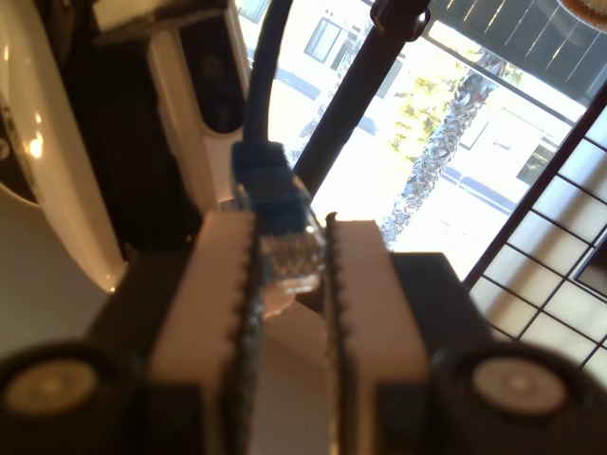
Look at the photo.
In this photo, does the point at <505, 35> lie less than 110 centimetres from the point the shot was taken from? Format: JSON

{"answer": false}

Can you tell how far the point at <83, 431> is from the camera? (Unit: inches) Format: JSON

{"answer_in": 2.7}

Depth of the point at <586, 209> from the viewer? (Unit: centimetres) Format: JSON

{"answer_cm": 213.9}

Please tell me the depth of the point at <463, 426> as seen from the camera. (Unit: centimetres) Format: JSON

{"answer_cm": 7.1}

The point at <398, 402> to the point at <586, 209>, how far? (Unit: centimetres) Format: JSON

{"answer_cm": 231.1}

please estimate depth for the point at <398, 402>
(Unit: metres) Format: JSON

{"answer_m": 0.075}

